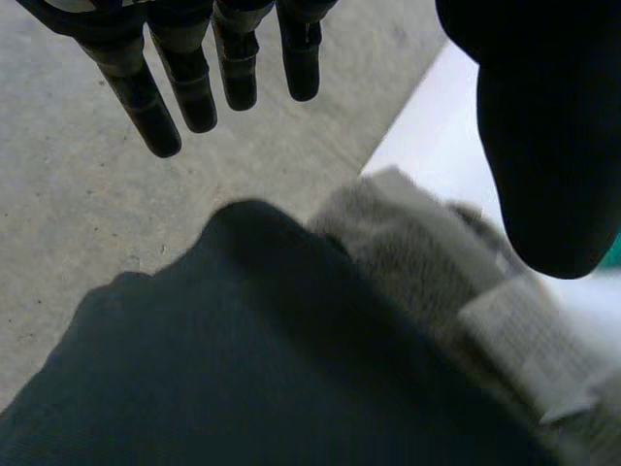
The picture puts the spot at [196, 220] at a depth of 0.467 metres.
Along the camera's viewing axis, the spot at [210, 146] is 0.476 metres out.
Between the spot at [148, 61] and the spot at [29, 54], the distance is 0.120 metres.
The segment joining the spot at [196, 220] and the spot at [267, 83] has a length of 0.205 metres.
